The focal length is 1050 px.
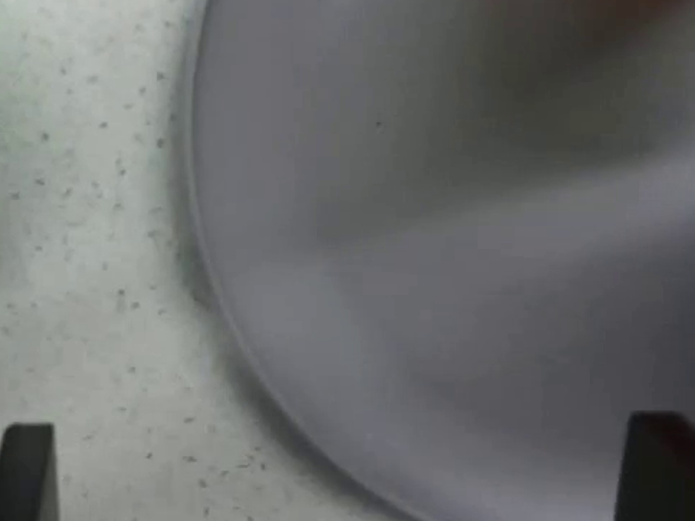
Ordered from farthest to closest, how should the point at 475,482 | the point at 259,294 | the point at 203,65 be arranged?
the point at 475,482 > the point at 259,294 > the point at 203,65

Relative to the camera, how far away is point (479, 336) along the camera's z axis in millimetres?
325

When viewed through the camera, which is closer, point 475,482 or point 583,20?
point 583,20

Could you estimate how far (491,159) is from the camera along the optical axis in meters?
0.312

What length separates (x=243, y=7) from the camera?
28.8cm

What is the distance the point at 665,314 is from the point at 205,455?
143 millimetres

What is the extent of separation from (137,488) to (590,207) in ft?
0.530

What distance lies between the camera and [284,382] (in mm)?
314

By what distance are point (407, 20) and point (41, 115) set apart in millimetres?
107

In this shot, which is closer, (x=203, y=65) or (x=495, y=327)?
(x=203, y=65)

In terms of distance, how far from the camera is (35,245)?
31.0cm

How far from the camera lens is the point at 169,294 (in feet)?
1.042

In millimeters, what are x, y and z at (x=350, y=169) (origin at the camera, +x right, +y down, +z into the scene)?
(0, -26, 309)

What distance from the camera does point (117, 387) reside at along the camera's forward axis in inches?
12.75

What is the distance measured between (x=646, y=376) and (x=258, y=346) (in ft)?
0.378

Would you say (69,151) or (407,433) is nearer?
(69,151)

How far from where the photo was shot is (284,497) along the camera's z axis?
33.8 cm

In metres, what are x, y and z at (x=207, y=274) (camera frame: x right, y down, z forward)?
(-0.040, 0.004, 0.299)

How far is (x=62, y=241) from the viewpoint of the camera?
1.019 ft

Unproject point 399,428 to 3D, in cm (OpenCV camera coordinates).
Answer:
(1.5, 5.1, 32.6)

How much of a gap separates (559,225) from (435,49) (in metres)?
0.062

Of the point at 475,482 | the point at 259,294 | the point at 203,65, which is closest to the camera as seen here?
the point at 203,65

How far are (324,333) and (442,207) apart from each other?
0.049m
